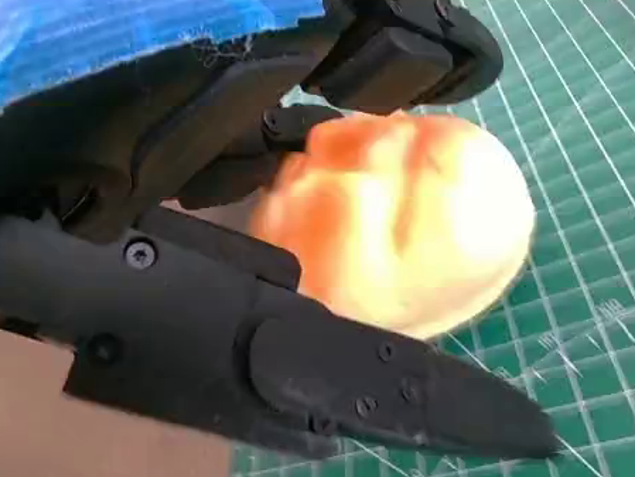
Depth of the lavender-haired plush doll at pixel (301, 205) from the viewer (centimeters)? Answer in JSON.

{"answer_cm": null}

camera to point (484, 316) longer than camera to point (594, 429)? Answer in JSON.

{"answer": true}

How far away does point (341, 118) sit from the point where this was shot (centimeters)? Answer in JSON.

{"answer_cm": 15}

